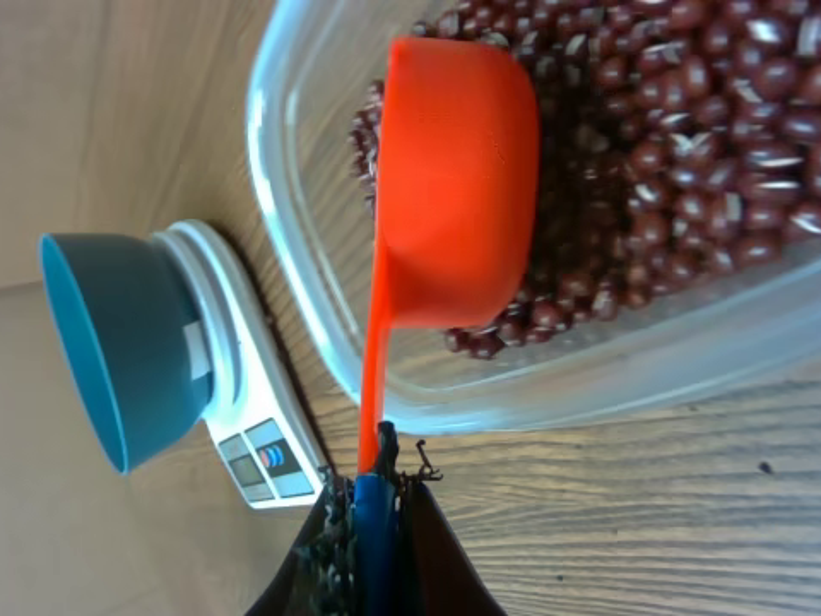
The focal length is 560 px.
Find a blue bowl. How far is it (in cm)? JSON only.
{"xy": [122, 308], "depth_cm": 31.4}
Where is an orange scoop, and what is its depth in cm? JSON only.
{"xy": [457, 180], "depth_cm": 10.2}
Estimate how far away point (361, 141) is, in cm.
17.3
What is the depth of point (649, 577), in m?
0.19
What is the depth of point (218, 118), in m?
0.35
